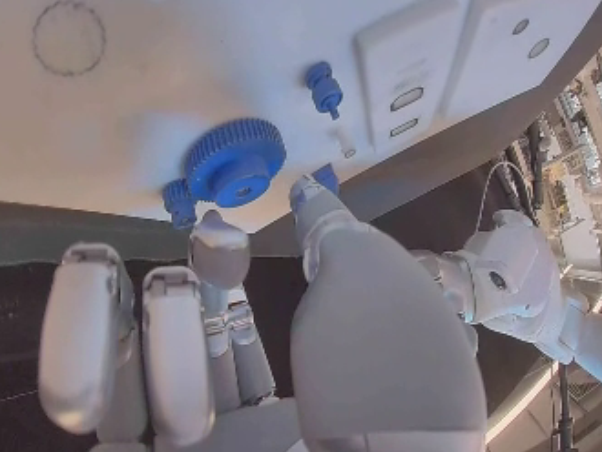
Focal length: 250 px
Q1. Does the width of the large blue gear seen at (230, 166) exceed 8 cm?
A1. no

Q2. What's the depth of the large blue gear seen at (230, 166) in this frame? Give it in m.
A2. The depth is 0.125 m.

